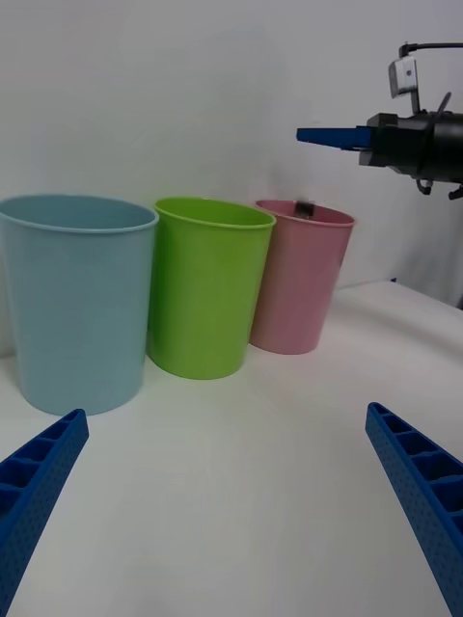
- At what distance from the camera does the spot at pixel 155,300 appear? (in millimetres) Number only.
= 513
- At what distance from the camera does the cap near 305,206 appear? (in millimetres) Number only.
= 625
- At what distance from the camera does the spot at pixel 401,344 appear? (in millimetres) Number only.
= 704
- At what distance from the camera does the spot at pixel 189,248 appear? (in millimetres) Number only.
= 455
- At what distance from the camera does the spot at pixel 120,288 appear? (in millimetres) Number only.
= 395
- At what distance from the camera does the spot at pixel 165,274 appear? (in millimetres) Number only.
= 485
